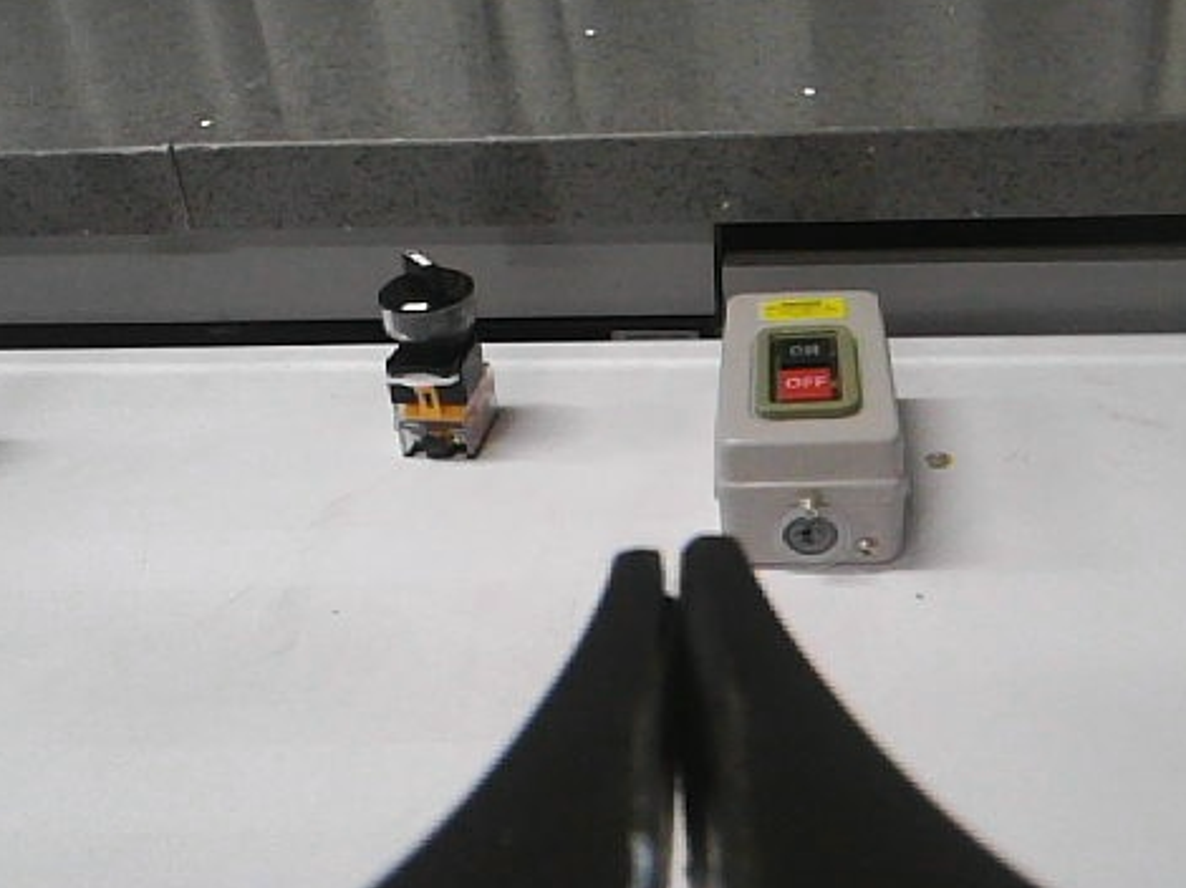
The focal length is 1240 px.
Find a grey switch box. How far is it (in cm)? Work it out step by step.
Position in the image: (811, 473)
Edge pixels: (718, 433), (899, 426)
Size in the image = sqrt((899 - 718)^2 + (433 - 426)^2) = 181 px
Actual size: about 5.5 cm
Depth = focal length * actual size / size in the image = 1240 * 5.5 / 181 = 37.7 cm
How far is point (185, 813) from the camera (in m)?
0.33
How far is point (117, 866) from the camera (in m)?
0.31
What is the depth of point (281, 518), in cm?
44.1
